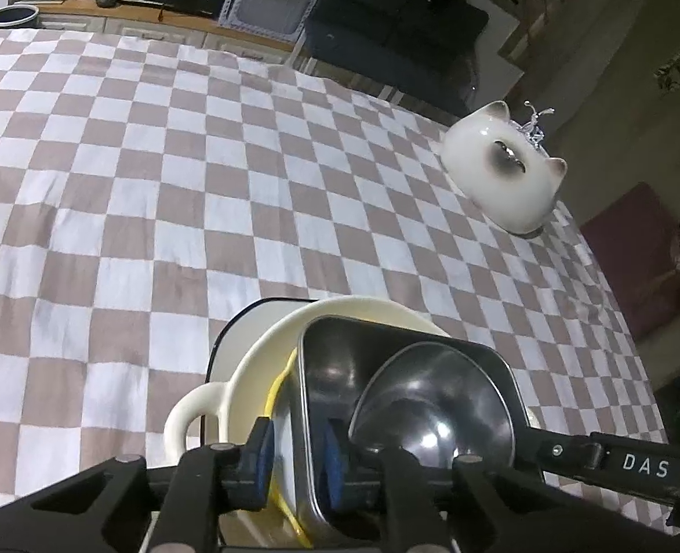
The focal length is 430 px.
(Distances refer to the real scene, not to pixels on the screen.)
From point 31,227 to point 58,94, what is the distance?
181 mm

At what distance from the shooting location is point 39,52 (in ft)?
1.180

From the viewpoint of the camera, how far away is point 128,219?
0.289 metres

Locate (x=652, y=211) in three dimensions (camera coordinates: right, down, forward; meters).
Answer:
(1.750, -0.418, 1.949)

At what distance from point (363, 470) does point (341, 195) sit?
0.346 meters

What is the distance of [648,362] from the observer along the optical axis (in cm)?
190.9

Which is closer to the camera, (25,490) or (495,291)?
(25,490)

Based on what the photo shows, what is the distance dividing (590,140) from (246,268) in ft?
9.608

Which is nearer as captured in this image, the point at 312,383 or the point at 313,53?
the point at 312,383

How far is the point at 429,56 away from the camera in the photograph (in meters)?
1.920

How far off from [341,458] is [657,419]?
2.088ft

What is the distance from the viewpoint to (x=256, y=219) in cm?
34.7

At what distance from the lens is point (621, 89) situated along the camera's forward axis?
7.241ft

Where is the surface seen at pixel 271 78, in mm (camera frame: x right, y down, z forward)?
(-80, -251, 501)

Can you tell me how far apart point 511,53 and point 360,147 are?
2.108 m

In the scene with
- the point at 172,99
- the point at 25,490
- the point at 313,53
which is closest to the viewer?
the point at 25,490

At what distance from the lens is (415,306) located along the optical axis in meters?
0.372

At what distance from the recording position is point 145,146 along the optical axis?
1.119 ft

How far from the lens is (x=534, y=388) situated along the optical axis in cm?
38.6

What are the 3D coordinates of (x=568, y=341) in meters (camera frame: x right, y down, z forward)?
(0.277, 0.070, 0.468)

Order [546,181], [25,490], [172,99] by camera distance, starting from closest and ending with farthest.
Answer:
1. [25,490]
2. [172,99]
3. [546,181]

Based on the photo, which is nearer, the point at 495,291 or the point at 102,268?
the point at 102,268

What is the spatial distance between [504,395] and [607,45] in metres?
3.122
